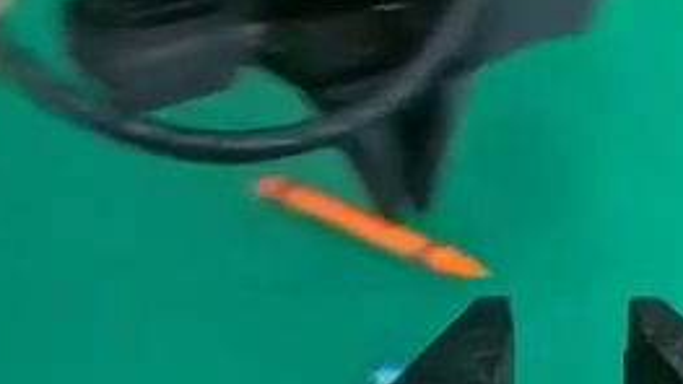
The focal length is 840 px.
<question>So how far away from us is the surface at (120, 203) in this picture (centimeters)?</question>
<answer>33.6 centimeters</answer>
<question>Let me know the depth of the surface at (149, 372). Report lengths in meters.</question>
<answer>0.300 meters</answer>
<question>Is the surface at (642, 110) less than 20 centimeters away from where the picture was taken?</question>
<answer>no</answer>
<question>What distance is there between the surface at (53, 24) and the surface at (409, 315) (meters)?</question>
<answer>0.200 meters</answer>
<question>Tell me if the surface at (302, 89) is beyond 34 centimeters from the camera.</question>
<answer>no</answer>
